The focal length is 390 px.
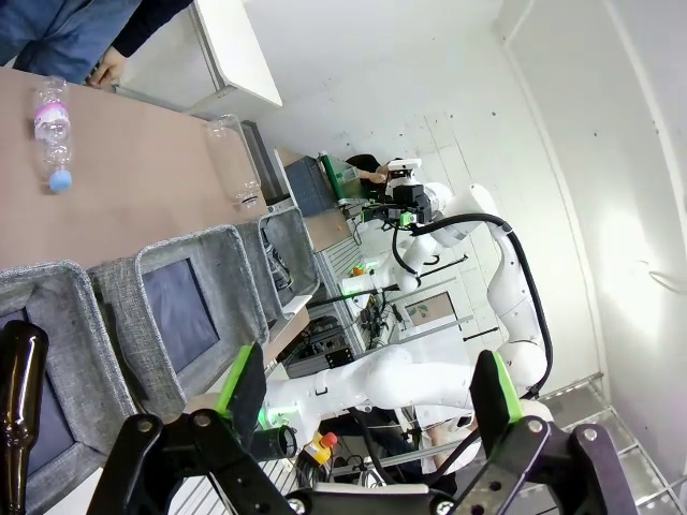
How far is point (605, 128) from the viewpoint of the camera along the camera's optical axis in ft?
6.597

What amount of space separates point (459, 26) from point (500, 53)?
483 mm

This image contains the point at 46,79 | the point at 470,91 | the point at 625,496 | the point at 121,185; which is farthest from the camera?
the point at 470,91

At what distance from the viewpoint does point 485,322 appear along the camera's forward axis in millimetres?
3291

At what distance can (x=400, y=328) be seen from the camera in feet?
8.187

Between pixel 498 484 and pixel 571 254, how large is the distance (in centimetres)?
364.3

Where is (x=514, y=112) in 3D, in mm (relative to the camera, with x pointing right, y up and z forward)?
(1519, 1340, 3047)

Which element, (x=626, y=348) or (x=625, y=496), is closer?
(x=625, y=496)

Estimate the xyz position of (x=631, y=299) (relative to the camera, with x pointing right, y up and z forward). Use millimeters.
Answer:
(2162, -275, 2348)

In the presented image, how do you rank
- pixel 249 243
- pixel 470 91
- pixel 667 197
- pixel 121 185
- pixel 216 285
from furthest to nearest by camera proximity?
1. pixel 470 91
2. pixel 667 197
3. pixel 249 243
4. pixel 216 285
5. pixel 121 185

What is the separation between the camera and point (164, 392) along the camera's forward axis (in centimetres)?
42.1

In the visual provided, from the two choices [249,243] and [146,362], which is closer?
[146,362]

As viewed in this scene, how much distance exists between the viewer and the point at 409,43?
9.695ft

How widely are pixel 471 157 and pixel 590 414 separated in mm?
2606

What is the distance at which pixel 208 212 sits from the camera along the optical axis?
792 mm

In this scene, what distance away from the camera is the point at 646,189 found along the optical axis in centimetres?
180.2

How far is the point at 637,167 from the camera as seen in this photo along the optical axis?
5.990 ft

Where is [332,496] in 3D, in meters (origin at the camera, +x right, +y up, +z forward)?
(-0.003, -0.054, 0.079)

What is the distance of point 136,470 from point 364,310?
2178 mm

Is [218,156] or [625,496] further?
[218,156]

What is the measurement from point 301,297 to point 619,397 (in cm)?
350.7

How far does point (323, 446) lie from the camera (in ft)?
3.419

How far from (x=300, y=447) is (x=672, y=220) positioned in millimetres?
2215
